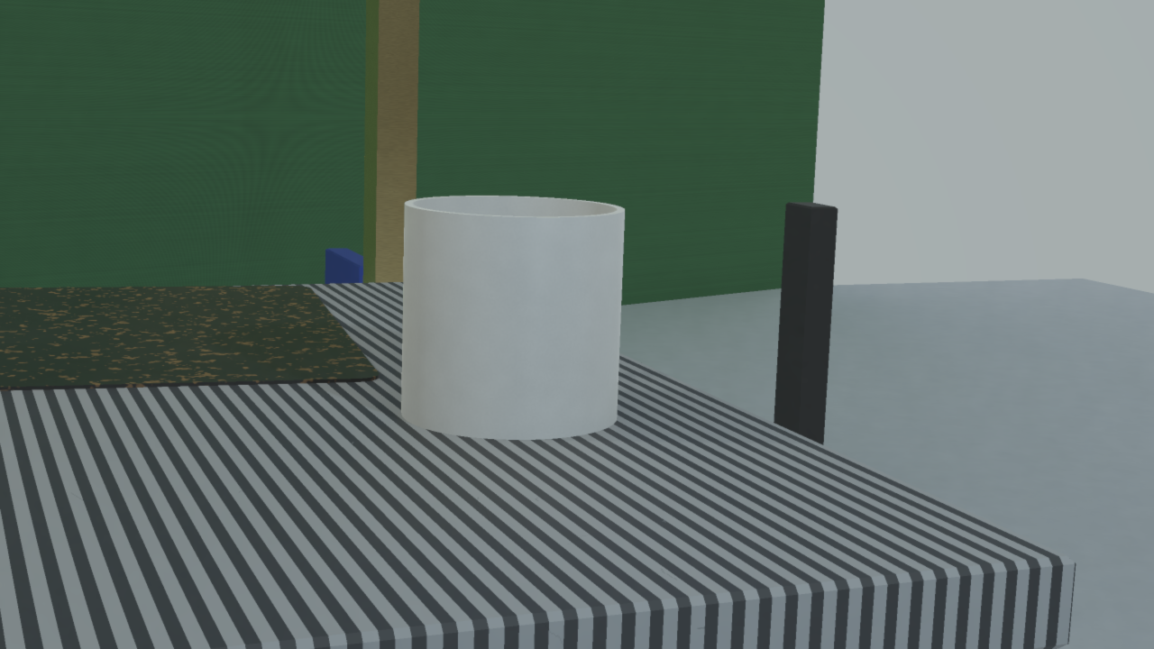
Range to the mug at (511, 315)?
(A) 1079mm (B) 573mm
B
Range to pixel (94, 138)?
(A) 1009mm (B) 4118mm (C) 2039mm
B
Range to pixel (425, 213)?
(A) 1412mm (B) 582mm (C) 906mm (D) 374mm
B
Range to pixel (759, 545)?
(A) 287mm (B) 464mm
B
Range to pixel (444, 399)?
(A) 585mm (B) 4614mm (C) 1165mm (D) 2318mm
A
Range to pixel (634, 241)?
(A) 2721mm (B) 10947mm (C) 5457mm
C
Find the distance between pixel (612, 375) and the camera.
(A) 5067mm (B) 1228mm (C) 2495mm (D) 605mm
D
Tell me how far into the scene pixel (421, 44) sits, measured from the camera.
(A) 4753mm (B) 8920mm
A
